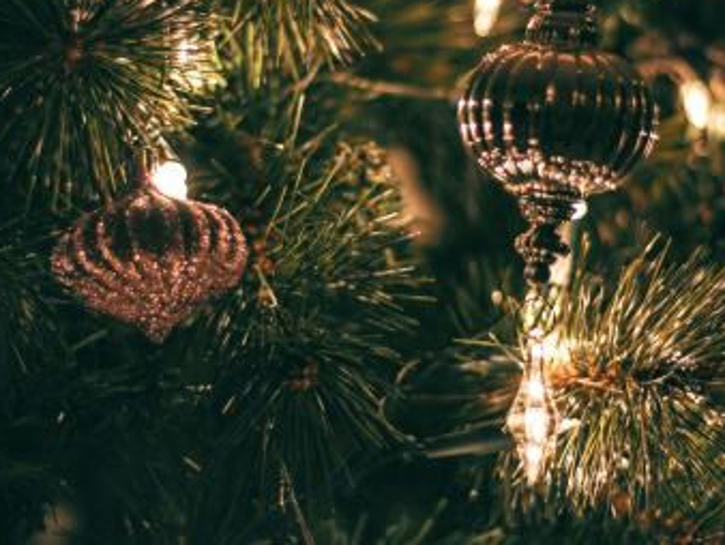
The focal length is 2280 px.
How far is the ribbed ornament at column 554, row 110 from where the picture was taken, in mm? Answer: 844 millimetres
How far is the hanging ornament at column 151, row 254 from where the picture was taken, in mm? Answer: 851 millimetres
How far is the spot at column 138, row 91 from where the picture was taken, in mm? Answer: 884 millimetres
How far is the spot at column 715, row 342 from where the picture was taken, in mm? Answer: 906 millimetres
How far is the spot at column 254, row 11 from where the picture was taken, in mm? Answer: 938 millimetres
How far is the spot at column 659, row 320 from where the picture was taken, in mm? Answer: 908 millimetres
